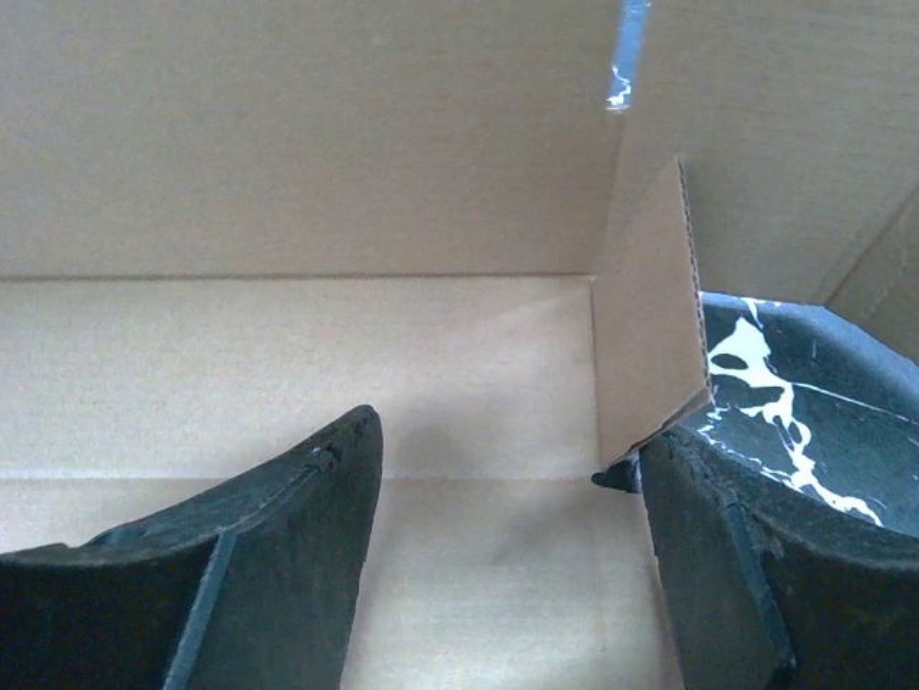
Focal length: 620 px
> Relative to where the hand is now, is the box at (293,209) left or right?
That's left.
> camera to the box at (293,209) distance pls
6.1 in, roughly.
